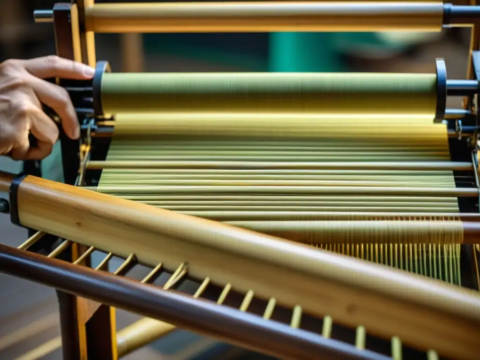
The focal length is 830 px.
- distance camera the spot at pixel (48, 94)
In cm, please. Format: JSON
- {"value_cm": 97.4}
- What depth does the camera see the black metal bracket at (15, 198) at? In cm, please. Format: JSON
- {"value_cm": 90.7}
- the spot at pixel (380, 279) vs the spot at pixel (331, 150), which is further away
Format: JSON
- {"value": "spot at pixel (331, 150)"}
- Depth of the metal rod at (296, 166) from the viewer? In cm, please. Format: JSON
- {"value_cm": 98.0}
